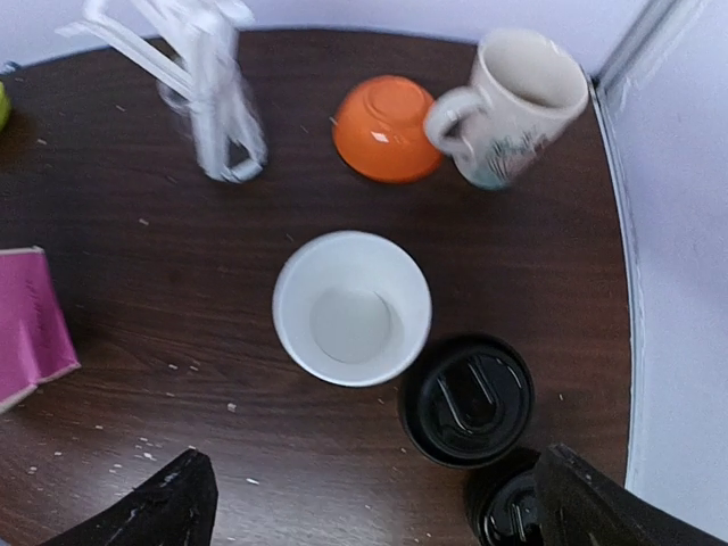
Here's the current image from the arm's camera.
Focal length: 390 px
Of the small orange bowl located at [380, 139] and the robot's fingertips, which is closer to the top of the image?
the small orange bowl located at [380, 139]
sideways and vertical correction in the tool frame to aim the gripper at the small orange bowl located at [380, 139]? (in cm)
right: 0.8 and up: 6.3
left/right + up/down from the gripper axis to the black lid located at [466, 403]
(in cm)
right: 5.6 and down: 7.1
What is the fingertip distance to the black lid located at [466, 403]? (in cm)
13.8
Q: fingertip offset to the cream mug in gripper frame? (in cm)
right: 13.5, up: 11.4 and forward: 26.5
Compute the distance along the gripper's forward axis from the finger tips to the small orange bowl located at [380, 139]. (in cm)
29.4
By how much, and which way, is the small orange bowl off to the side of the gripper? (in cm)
right: 0.8
